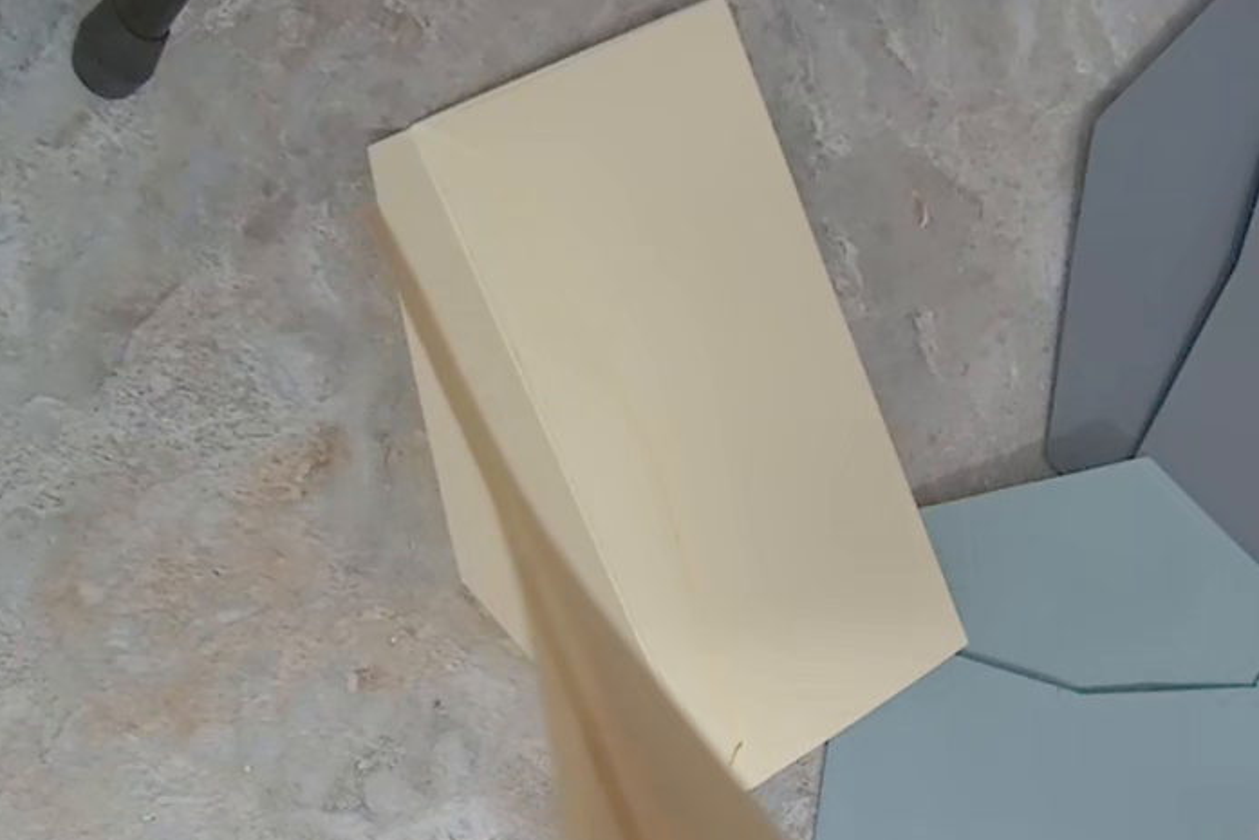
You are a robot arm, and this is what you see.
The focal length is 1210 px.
Query: Which side of the image has the grey envelope near [1236, 242] in it, left or right?
Result: right
Query: If the image is revealed gradually from the bottom up, which of the grey envelope near [1236, 242] or the teal envelope near [1072, 750] appears first?
Result: the teal envelope
Query: Before grasping, the arm should get the teal envelope near [1072, 750] into the image centre. Should the camera yaw right or left?
Result: right
Query: To get the teal envelope near [1072, 750] more centred, should the arm rotate the camera a bit left?
Result: no
